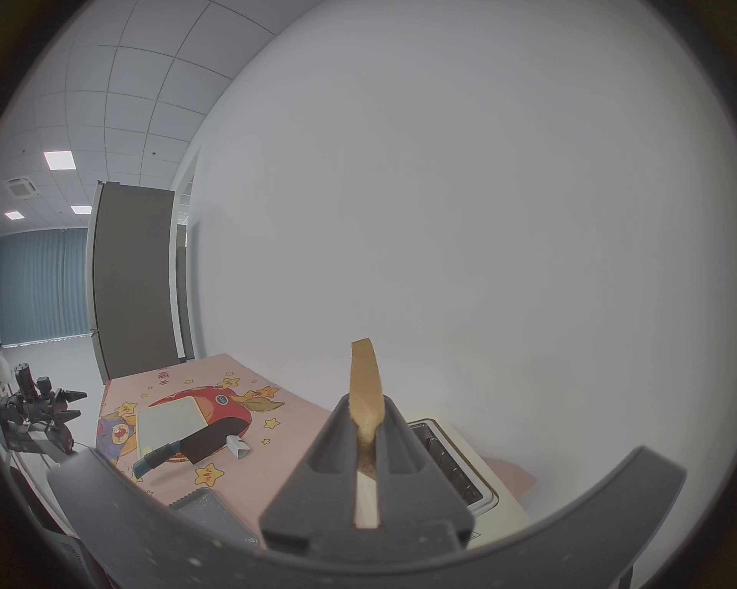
What's the camera's distance to the slice at pixel (366, 392)? Use a full sentence.
Measured from the camera, the slice at pixel (366, 392) is 7.4 cm away.

Of point (345, 234) and point (257, 141), is the latter farther from the camera? Write 1 for yes and 0 for no.
1

Tell me the distance from the viewpoint to point (223, 217). Use a full sentence.
From where the picture was taken, point (223, 217) is about 78.5 cm away.

